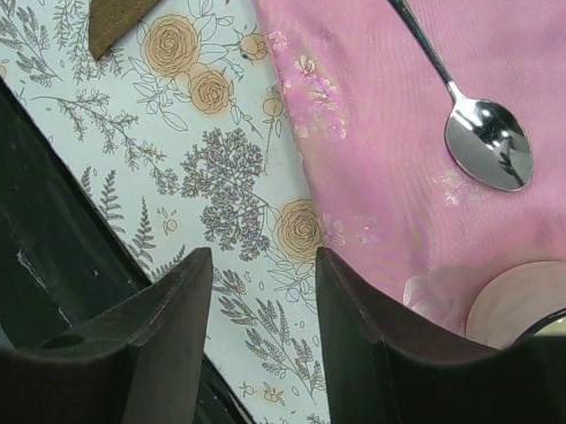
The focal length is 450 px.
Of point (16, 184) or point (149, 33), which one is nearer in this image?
point (149, 33)

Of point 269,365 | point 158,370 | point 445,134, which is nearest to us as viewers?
point 158,370

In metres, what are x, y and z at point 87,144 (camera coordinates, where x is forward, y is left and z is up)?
(0.308, 0.136, 0.047)

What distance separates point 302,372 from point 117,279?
143 mm

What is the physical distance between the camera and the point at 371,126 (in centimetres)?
25.0

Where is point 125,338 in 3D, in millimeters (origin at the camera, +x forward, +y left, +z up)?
(76, 27, -21)

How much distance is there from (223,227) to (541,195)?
0.592 feet

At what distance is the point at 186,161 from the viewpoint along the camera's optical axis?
0.292 m

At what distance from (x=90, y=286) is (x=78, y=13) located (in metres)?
0.191

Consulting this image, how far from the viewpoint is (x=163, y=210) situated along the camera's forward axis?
0.299 meters

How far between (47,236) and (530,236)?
12.37 inches

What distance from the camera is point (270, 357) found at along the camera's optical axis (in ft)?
0.959

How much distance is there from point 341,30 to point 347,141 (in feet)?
0.204

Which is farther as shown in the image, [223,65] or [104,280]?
[104,280]

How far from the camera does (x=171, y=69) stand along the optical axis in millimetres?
287

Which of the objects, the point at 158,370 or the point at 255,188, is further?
the point at 255,188

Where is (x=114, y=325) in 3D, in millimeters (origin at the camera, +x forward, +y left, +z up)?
(83, 31, -21)

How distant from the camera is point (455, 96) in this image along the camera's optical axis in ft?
0.808

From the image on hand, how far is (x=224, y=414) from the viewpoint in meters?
0.308

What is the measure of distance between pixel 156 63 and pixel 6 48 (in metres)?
0.123

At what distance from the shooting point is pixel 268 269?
0.286 meters

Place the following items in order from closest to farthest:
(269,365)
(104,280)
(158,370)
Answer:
(158,370), (269,365), (104,280)

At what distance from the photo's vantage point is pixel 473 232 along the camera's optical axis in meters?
0.246
